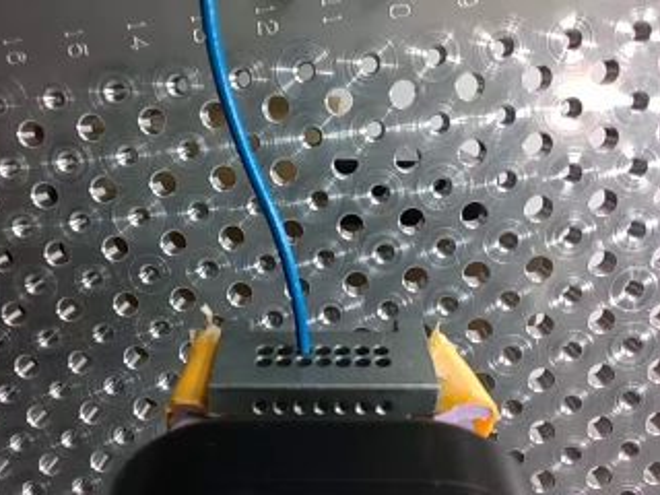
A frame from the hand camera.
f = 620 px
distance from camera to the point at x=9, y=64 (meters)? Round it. 0.20 meters
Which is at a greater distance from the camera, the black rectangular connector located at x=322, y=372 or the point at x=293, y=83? The point at x=293, y=83
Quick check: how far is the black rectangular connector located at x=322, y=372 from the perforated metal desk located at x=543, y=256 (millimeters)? 119 millimeters
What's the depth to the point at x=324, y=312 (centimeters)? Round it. 21 centimeters
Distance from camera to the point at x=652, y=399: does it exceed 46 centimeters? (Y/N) N
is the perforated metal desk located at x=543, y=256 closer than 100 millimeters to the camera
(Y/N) N
